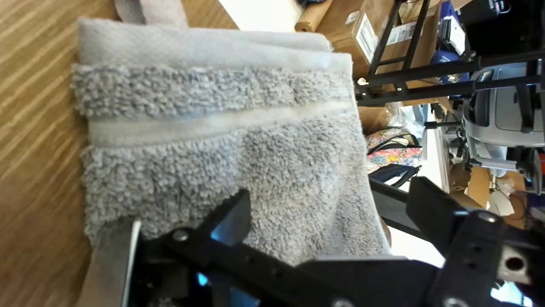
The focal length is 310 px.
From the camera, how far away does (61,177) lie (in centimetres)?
10.2

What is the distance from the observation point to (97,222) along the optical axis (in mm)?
106

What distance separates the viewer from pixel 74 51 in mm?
105

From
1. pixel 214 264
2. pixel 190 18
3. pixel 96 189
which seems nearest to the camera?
pixel 214 264

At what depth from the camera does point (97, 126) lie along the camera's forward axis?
10.4 centimetres

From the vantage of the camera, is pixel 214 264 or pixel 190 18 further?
pixel 190 18

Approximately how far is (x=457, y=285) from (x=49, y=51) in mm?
134

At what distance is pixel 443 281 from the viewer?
7.7cm

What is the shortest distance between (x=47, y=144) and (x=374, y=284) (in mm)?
106

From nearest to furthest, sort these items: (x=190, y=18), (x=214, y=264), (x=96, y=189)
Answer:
(x=214, y=264) → (x=96, y=189) → (x=190, y=18)

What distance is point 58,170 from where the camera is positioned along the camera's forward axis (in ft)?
0.332

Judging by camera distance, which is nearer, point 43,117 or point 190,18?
point 43,117

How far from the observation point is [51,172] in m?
0.100

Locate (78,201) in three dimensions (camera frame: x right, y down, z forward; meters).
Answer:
(-0.066, 0.016, 0.106)

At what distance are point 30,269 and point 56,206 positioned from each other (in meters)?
0.020

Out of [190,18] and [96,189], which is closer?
[96,189]

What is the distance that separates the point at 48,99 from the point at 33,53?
1.4 cm

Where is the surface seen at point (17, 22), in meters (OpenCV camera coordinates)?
(-0.076, -0.039, 0.093)

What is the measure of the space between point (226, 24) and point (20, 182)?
108mm

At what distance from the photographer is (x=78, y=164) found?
0.347ft

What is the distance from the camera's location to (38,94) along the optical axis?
9.7 cm

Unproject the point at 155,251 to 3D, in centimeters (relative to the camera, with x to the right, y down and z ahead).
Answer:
(-3.5, 2.9, 9.4)
